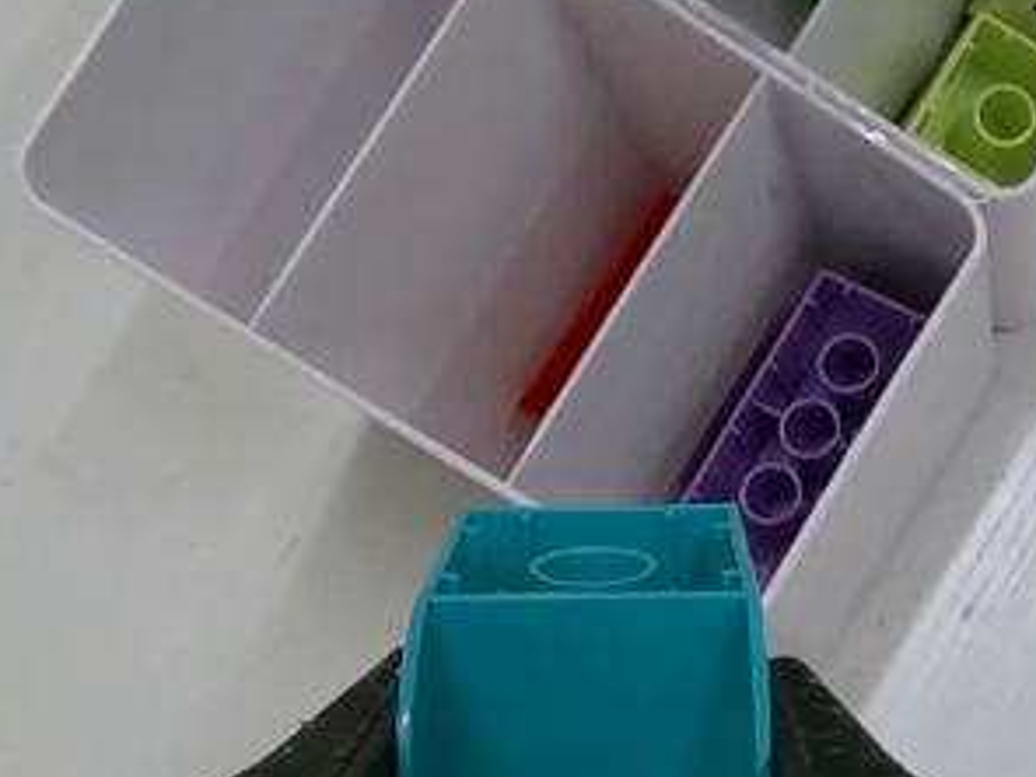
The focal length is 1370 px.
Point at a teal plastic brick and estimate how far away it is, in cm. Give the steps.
Pixel: (586, 656)
Endpoints: (400, 738), (768, 738)
Size in the image = 768 − 400 = 368 px
Physical size ≈ 3.3 cm
Depth = focal length × physical size / size in the image = 1370 × 3.3 / 368 = 12.3 cm
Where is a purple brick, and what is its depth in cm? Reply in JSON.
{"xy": [789, 428], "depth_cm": 28.9}
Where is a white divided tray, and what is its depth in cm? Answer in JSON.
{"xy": [470, 5], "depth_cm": 25.4}
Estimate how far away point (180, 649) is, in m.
0.368
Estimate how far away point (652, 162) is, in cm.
32.9
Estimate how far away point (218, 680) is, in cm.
36.3
